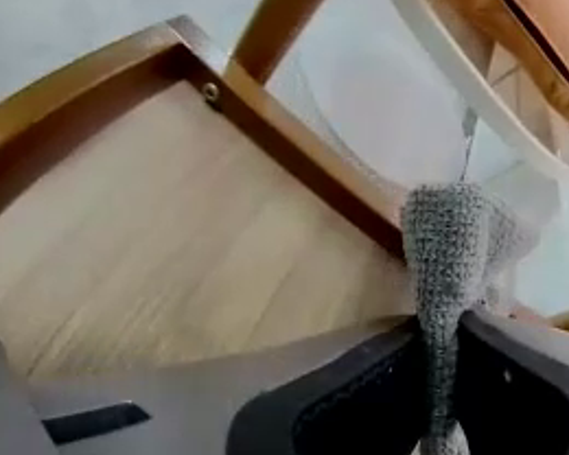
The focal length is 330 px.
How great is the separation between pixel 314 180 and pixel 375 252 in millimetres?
40

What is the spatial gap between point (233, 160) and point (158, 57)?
0.05m

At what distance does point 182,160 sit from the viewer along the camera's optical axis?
12.2cm

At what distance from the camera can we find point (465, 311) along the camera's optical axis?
0.09 m

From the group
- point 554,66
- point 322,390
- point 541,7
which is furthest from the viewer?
point 554,66

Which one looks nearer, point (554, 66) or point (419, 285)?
point (419, 285)

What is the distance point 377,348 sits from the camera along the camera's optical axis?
0.09 m

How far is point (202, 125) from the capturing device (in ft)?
0.42

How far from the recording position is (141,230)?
11.1 centimetres

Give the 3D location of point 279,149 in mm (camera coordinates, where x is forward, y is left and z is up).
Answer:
(131, 3, 29)

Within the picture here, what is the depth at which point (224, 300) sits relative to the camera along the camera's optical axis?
0.11m

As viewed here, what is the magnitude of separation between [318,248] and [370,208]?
1.01 inches

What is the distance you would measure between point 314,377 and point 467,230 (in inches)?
2.29

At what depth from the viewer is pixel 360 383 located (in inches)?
3.11

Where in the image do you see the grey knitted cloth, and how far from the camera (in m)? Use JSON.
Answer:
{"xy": [447, 239], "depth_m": 0.092}

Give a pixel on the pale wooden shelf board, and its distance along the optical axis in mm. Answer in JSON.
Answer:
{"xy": [145, 222], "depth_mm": 112}

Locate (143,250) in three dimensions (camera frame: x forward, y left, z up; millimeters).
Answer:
(109, 43, -8)

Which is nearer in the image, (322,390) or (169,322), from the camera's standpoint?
(322,390)

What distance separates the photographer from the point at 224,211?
12.3 centimetres
